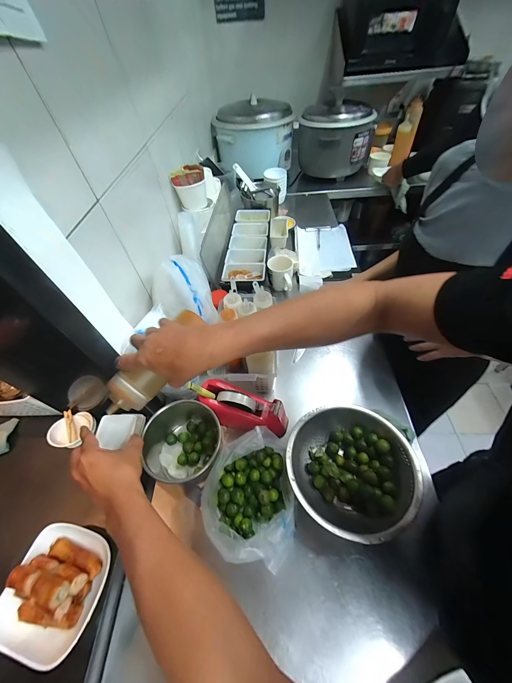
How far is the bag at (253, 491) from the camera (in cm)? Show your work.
Opposite edges: (265, 428), (272, 573)
Actual span ~ 27.6 cm
Apparent span = sqrt((272 - 265)**2 + (573 - 428)**2) = 145 px
Focal length ~ 250 px
Depth = focal length * actual span / apparent span = 250 * 27.6 / 145 = 47.6 cm
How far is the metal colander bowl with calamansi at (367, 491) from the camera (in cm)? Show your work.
Opposite edges: (357, 406), (357, 543)
Actual span ~ 27.5 cm
Apparent span = 543 - 406 = 137 px
Depth = focal length * actual span / apparent span = 250 * 27.5 / 137 = 50.2 cm
